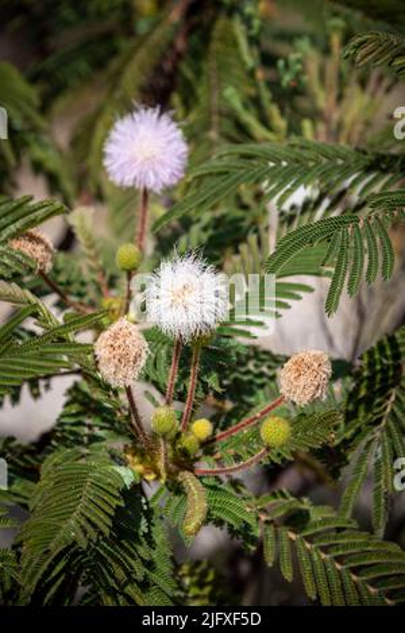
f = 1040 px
(1) Not the pixel distance, the real one: how far is the pink fluffy flower at pixel (146, 151) from the plant stem at pixel (191, 389), in meters?
Solution: 0.075 m
(2) What distance separates the plant stem at pixel (191, 389) from the camera, in meters?
Solution: 0.239 m
(3) How far is the pink fluffy flower at pixel (146, 151) from where the picture was taken, in meters?
Solution: 0.282 m
(4) Based on this photo, what's the distance between the white fluffy flower at pixel (186, 297) and the spot at pixel (276, 176), in meters?
Solution: 0.057 m
(5) I need to know which is nearer the camera, the spot at pixel (315, 170) or the dried seed head at pixel (120, 352).
Solution: the dried seed head at pixel (120, 352)
